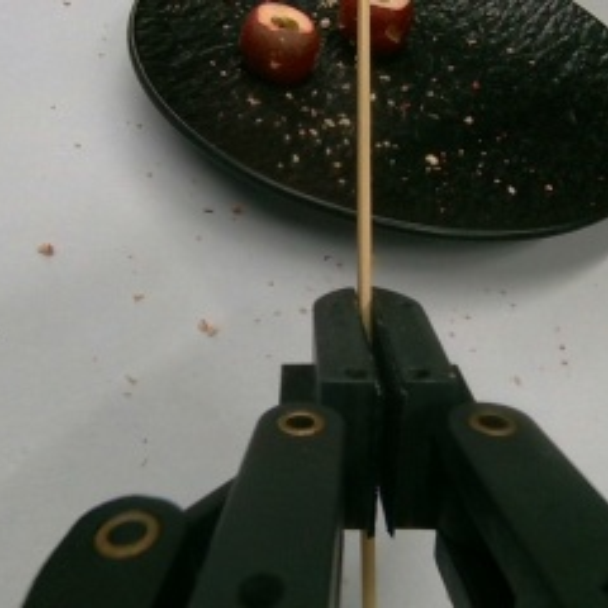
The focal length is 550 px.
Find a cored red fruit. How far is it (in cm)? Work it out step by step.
Position in the image: (279, 31)
Endpoints: (240, 33), (316, 52)
Apparent size = √((316 - 240)² + (52 - 33)²) = 78 px
Real size ≈ 2.9 cm
Distance = focal length × real size / apparent size = 550 × 2.9 / 78 = 20.4 cm
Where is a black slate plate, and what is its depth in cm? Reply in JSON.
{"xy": [523, 130], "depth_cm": 21.2}
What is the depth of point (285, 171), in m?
0.165
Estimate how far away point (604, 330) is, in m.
0.171
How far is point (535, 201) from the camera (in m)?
0.175
